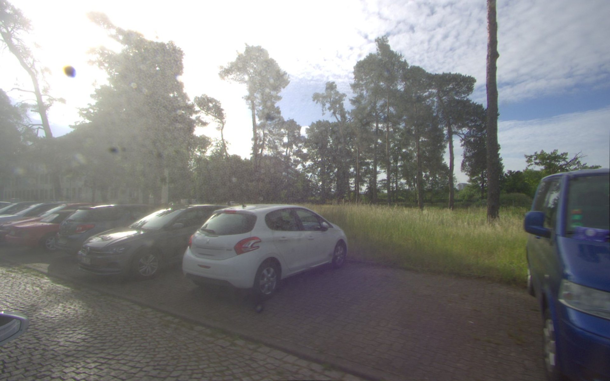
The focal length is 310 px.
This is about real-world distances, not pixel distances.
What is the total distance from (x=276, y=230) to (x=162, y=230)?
2917 millimetres

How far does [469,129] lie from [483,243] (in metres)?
41.1

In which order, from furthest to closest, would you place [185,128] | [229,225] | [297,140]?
[297,140] → [185,128] → [229,225]

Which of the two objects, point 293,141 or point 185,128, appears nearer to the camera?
point 185,128

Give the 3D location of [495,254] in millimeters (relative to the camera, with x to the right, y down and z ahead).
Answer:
(4678, 1374, 7658)

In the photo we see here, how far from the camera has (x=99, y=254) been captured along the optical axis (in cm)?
605

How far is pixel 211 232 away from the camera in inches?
205

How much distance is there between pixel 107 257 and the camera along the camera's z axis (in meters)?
5.90

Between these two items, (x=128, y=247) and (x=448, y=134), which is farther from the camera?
(x=448, y=134)

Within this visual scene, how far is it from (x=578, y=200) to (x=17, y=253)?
43.8ft

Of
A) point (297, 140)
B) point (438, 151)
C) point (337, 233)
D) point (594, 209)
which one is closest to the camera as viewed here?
point (594, 209)

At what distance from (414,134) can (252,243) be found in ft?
156

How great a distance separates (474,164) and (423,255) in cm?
3924

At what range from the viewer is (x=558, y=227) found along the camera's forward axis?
3.06m

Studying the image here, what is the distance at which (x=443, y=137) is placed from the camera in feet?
137

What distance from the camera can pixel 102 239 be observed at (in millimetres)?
6284

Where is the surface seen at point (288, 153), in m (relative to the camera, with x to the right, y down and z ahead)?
(-3.31, -7.85, 58.99)

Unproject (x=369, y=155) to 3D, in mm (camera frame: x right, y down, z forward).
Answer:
(12553, -7670, 60987)

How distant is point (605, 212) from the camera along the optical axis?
3595 millimetres

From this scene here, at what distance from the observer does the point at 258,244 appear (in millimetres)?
4926

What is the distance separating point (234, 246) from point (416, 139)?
4804 centimetres

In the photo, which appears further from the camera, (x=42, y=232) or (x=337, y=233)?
(x=42, y=232)

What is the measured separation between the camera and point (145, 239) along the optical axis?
633 cm
